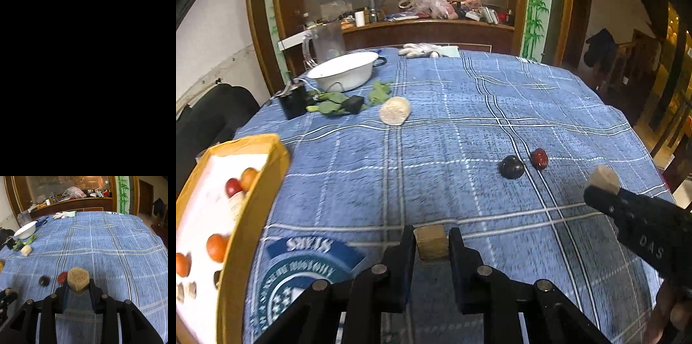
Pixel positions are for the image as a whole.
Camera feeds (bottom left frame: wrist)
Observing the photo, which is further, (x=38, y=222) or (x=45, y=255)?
(x=38, y=222)

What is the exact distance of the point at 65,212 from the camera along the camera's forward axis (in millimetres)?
414

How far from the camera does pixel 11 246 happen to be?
0.267 meters

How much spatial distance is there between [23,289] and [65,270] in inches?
4.59

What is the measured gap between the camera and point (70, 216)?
37.8 cm

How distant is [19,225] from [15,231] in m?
0.187

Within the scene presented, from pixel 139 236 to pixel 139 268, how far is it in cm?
12.6

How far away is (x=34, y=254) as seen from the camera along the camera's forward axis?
0.212 m

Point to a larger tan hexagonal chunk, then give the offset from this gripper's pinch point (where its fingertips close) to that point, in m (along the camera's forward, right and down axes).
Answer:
(78, 281), offset (-0.040, 0.002, -0.014)

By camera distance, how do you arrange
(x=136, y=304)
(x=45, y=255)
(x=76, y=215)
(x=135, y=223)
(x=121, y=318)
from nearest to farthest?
1. (x=121, y=318)
2. (x=136, y=304)
3. (x=45, y=255)
4. (x=135, y=223)
5. (x=76, y=215)

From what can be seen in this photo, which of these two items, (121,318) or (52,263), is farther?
(52,263)

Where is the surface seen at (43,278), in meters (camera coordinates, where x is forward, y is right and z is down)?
(0.139, -0.080, 0.037)

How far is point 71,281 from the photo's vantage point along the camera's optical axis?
89 millimetres

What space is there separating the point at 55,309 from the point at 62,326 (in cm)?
6.8

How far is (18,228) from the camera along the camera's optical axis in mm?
991

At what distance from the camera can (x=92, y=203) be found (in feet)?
1.940

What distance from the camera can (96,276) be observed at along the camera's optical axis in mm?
150

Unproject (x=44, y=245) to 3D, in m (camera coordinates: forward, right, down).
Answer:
(0.236, -0.130, -0.047)
